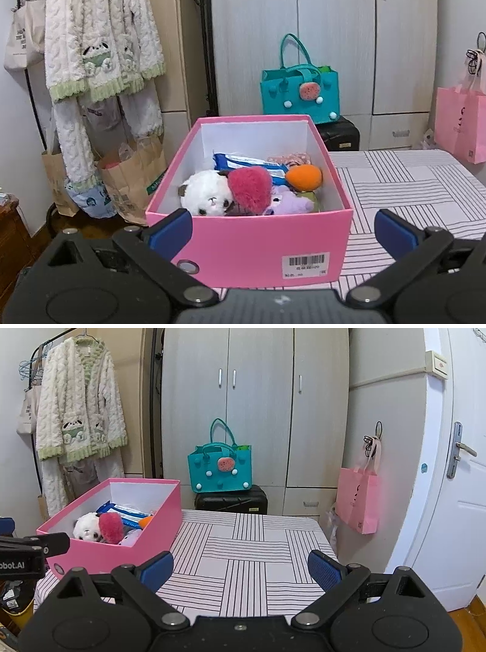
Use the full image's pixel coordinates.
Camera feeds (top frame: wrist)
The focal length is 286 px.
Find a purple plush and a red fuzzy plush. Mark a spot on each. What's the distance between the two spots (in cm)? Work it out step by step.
Purple plush: at (292, 204), depth ≈ 36.5 cm
Red fuzzy plush: at (249, 190), depth ≈ 35.5 cm
Difference in the image plane ≈ 5.7 cm
Depth difference = 36.5 - 35.5 = 1.0 cm
Total distance = √(difference in the image plane² + depth difference²) = √(5.7² + 1.0²) = 5.8 cm
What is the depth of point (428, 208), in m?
0.430
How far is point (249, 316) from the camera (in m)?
0.052
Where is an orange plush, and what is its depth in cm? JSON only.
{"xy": [304, 177], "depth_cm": 40.3}
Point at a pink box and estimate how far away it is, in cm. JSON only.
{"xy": [263, 242], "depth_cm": 26.8}
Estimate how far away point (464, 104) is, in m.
0.977
